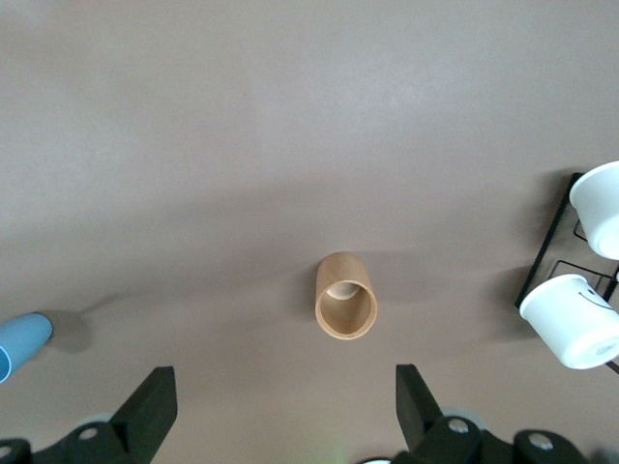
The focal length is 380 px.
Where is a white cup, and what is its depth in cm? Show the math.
Pixel: (571, 316)
Endpoints: (548, 346), (602, 299)
Apparent size = sqrt((602 - 548)^2 + (346 - 299)^2) = 72 px
Physical size: about 8.5 cm
Distance from the camera = focal length * physical size / apparent size = 380 * 8.5 / 72 = 44.9 cm
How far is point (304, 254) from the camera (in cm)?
58.7
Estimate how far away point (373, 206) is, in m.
0.564
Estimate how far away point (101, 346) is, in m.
0.639
